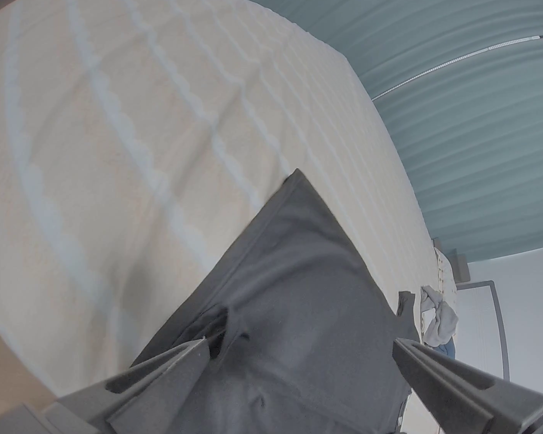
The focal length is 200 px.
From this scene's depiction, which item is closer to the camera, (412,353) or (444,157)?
(412,353)

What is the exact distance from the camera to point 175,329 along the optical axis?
0.12 metres

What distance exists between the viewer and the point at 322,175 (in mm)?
314

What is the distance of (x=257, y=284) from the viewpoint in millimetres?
166

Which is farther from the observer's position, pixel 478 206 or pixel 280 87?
pixel 478 206

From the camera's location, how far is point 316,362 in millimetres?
174

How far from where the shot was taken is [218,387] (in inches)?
4.30

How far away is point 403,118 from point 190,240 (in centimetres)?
157.3

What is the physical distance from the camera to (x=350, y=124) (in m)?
0.52

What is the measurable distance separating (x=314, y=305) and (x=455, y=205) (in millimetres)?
1747

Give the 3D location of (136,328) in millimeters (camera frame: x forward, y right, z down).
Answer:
(104, -90, 67)

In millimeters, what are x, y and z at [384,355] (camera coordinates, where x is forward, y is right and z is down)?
(274, 204, 251)

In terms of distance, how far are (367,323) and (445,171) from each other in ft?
4.98

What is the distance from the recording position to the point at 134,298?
11.0 centimetres

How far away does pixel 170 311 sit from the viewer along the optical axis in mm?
122

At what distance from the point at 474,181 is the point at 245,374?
71.31 inches

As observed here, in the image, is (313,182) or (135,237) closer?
(135,237)

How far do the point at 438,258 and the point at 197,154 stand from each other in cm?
173.9

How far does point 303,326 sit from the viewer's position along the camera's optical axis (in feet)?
0.60

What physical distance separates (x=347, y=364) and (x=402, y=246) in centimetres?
47.6

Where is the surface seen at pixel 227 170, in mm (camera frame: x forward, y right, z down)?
(195, -43, -45)

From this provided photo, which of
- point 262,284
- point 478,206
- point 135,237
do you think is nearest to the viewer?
point 135,237

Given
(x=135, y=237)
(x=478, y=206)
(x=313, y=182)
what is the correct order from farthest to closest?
(x=478, y=206) > (x=313, y=182) > (x=135, y=237)
